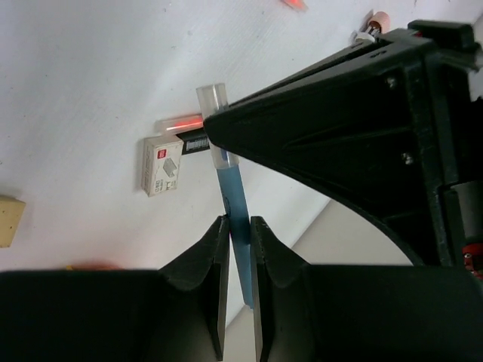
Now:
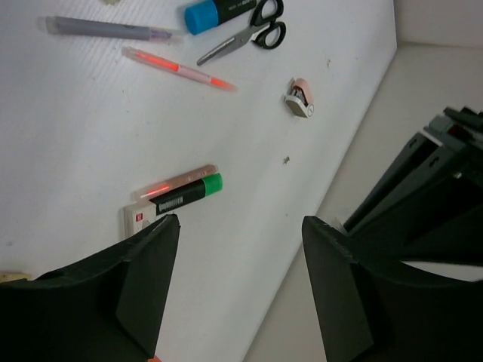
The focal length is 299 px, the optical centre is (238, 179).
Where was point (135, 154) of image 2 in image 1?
[166, 73]
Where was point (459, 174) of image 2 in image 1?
moved
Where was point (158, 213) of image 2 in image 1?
[184, 153]
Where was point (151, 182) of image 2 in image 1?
[181, 113]
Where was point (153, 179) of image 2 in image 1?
[184, 110]
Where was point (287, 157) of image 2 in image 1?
hidden
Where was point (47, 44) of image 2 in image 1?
out of view
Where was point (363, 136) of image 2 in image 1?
hidden
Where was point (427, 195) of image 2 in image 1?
moved
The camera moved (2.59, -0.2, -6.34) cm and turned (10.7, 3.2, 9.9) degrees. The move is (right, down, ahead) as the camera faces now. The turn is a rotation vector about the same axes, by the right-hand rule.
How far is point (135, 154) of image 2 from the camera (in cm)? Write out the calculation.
In image 1: (166, 73)
Lens distortion: small
Without the rotation = (166, 73) rotated by (-10.7, -3.2, -9.9) degrees = (140, 146)
Disparity in y = 146 − 154 = -8 px, too small to triangulate
Estimated depth ≈ 30.3 cm
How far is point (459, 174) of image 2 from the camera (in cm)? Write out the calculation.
In image 1: it moved, so can't triangulate
Estimated depth ≈ 12.5 cm
